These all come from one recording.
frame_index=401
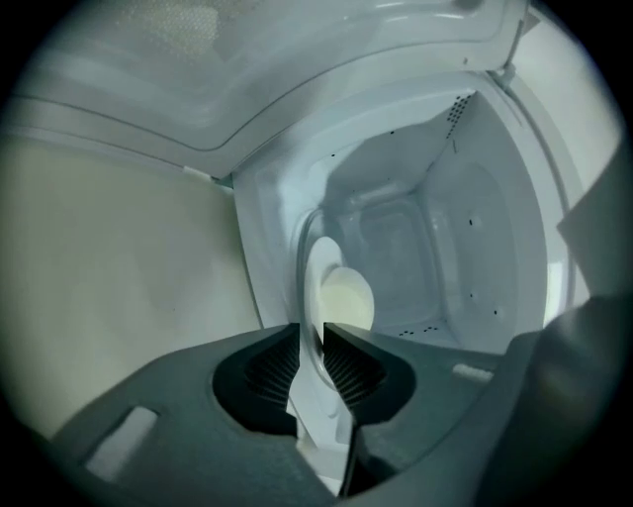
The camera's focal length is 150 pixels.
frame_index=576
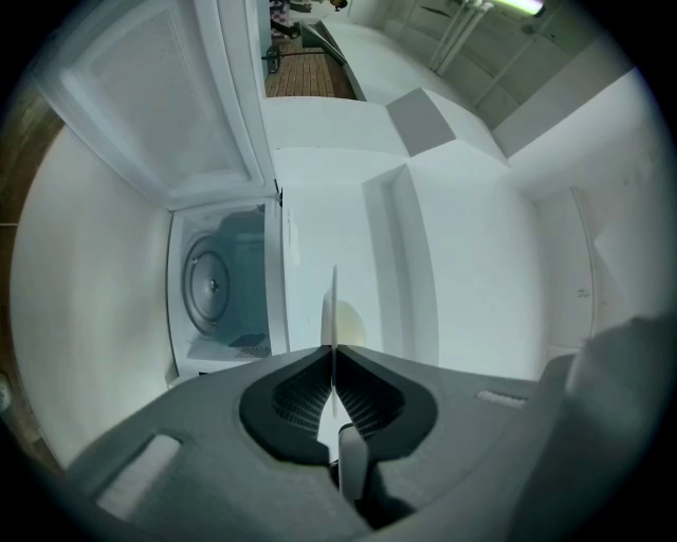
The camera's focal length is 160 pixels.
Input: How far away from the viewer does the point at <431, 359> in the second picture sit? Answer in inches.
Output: about 20.7 inches
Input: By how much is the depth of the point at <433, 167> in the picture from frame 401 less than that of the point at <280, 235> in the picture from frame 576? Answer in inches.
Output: 4.5 inches
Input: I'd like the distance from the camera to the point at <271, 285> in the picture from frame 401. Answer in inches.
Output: about 4.4 inches
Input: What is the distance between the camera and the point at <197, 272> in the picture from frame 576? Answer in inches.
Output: about 11.3 inches
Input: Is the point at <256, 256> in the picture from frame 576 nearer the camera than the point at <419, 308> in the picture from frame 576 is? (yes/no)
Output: yes
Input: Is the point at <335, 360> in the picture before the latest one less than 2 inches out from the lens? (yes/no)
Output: no
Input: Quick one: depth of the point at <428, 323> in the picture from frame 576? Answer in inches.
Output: about 21.7 inches
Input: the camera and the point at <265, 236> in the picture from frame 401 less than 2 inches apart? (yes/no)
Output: no
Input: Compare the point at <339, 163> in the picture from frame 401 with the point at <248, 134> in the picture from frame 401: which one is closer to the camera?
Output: the point at <248, 134> in the picture from frame 401
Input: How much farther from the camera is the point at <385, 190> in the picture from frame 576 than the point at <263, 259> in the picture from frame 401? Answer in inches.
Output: 24.7 inches
